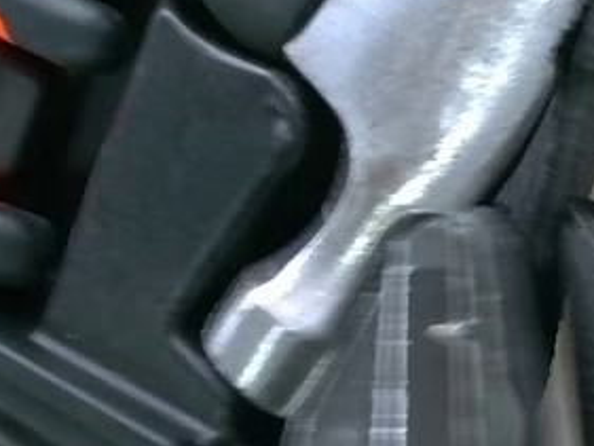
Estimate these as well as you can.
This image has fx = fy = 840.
What is the distance between the camera and the point at <341, 146>? Tell me briefly.
=> That's 4.1 in.
Compared to the point at <400, 366>, how much farther from the lens is the point at <123, 406>? Tell me briefly.
=> 2.0 in more distance.
how far away is the point at <184, 89> from the camera in this shot
Tell me briefly.
=> Close to 4.4 in.
Quick check: how far is the point at <341, 146> from the point at <400, 366>? Tell me briefly.
=> The distance is about 1.7 in.
Is the point at <146, 187> less than 10 in away from where the picture was taken?
=> Yep
Work out how far the point at <170, 178> is from the camera's viewpoint. Tell me briefly.
=> I'd say 4.5 in.
